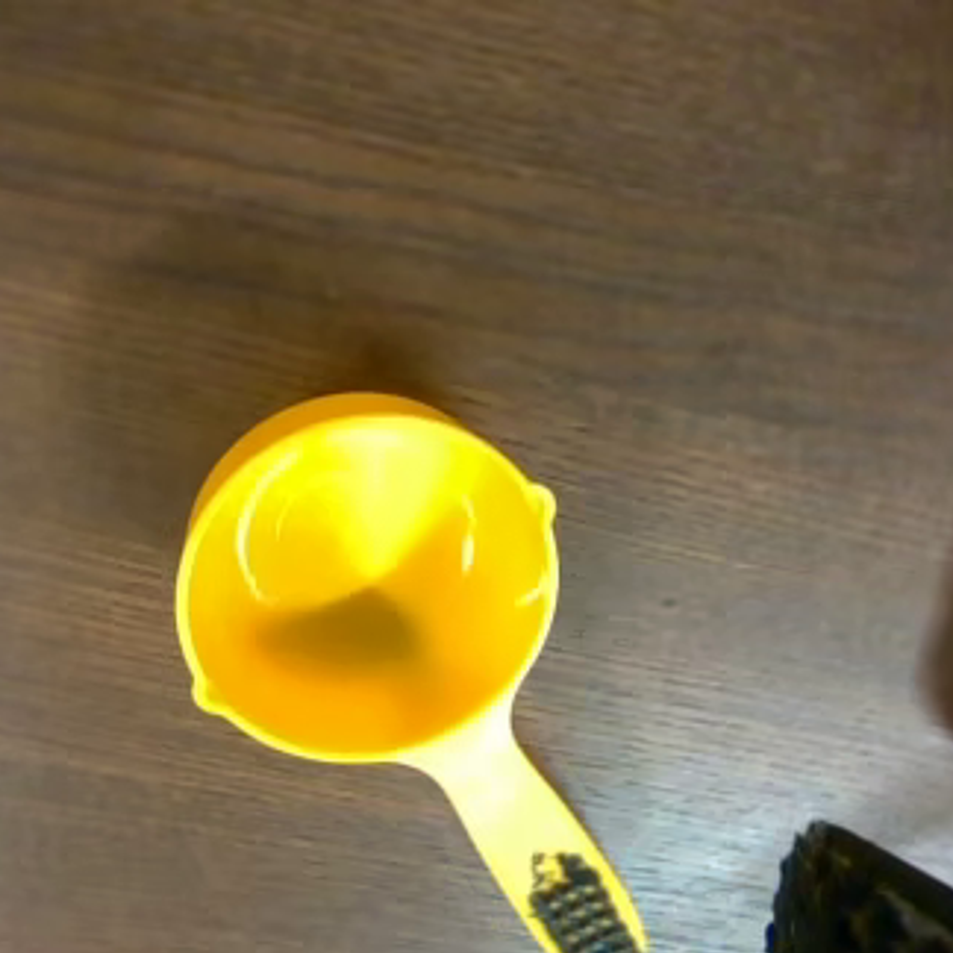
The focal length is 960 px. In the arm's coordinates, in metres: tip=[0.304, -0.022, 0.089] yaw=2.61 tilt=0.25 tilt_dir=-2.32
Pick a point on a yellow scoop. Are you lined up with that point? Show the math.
Yellow scoop: at (366, 592)
Spot straight below the gripper: (319, 595)
Offset right in the picture ≈ 0.010 m
Offset up in the picture ≈ 0.001 m
Picture right, in the arm's axes = (cos(yaw), sin(yaw)) = (cos(2.61), sin(2.61)) = (-0.862, 0.507)
Picture up, in the arm's axes = (-sin(yaw), cos(yaw)) = (-0.507, -0.862)
Move = offset right * picture right + offset up * picture up = 0.010 * (-0.862, 0.507) + 0.001 * (-0.507, -0.862) = (-0.009, 0.004) m
New position = tip + move = (0.304, -0.022) + (-0.009, 0.004) = (0.295, -0.018) m
Length of the move = sqrt((-0.009)^2 + 0.004^2) = 0.010 m
Lined up (within 0.02 m)? 0.010 < 0.02, so yes
